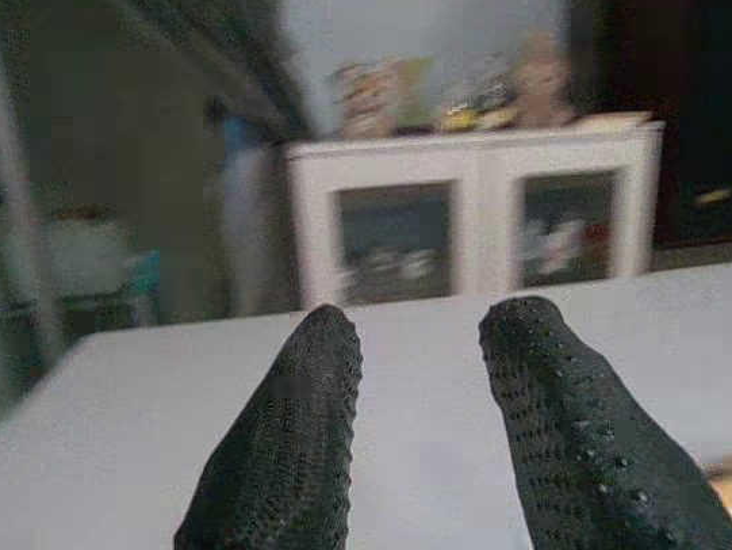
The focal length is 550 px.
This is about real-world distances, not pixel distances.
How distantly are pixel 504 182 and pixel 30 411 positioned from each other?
853 millimetres

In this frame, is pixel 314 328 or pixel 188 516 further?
pixel 314 328

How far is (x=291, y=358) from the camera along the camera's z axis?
8.0cm

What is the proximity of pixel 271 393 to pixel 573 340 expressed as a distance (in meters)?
0.044

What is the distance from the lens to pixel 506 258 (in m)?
1.093

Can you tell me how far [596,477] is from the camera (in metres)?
0.059

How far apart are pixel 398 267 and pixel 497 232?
0.674 ft

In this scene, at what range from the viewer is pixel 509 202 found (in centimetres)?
106.7

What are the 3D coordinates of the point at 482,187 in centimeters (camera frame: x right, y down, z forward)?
(22.2, -16.7, 104.8)

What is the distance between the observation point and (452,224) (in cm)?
106.4

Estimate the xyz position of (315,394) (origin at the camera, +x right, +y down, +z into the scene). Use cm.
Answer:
(-0.6, 1.6, 7.2)

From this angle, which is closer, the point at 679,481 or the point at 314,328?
the point at 679,481

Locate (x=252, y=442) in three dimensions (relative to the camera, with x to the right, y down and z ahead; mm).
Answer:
(-13, 20, 64)

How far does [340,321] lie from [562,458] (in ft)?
0.138

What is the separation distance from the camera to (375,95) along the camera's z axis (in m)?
1.194

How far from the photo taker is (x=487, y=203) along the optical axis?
1059 mm

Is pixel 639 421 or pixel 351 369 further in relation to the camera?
pixel 351 369

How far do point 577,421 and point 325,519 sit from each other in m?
0.031

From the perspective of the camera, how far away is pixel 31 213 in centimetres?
125.6

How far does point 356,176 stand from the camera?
993 millimetres
